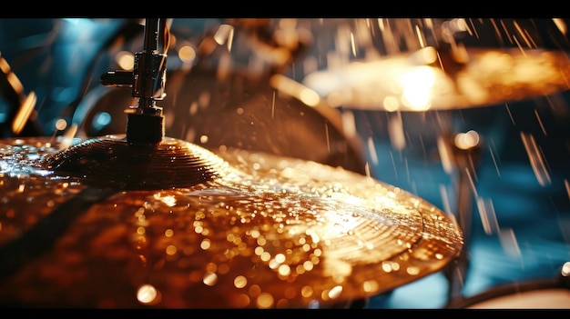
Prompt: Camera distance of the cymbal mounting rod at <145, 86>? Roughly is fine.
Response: about 46 cm

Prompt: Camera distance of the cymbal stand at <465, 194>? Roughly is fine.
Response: about 116 cm

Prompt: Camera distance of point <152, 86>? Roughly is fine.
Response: about 46 cm

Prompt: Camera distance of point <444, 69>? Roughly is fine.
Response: about 108 cm

